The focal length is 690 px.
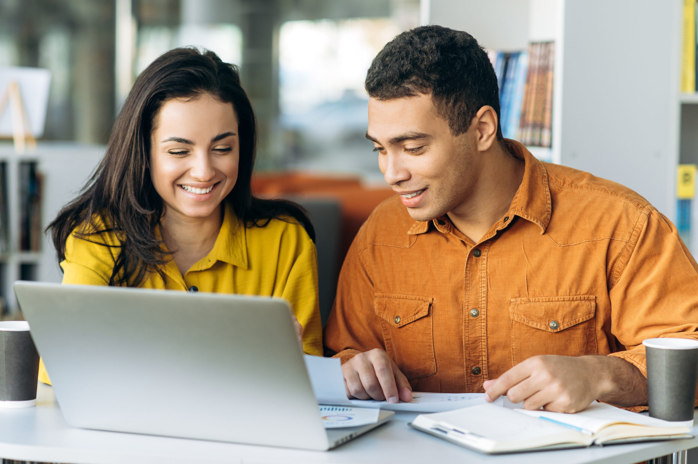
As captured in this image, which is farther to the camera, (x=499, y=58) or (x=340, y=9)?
(x=340, y=9)

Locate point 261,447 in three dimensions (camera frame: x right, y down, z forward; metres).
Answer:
(-0.12, 0.29, 0.92)

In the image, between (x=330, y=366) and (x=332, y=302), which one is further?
(x=332, y=302)

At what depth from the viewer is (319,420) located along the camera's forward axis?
0.88 meters

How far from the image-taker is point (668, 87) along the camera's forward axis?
1.90 meters

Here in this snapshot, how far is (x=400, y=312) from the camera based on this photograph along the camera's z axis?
146 centimetres

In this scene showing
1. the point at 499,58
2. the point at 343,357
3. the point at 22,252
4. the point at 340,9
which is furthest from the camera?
the point at 340,9

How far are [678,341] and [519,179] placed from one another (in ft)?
1.71

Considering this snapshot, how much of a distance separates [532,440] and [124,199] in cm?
103

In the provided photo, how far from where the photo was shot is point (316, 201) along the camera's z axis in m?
2.23

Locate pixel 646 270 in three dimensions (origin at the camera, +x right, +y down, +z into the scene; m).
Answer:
(0.55, 0.07, 1.28)

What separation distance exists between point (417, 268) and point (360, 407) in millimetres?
445

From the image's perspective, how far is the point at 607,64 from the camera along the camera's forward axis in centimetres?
185

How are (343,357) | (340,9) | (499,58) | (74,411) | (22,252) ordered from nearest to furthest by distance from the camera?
(74,411)
(343,357)
(499,58)
(22,252)
(340,9)

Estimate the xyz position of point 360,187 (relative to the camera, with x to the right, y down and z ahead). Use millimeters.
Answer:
(68, -274, 4270)

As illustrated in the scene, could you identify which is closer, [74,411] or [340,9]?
[74,411]

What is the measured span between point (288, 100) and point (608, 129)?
7489mm

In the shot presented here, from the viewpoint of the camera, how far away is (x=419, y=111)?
4.27ft

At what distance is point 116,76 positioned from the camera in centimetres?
869

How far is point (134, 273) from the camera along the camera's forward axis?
1.48m

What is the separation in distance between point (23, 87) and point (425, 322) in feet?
9.94

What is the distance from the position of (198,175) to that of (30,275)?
99.6 inches

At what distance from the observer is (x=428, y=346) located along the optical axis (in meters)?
1.43
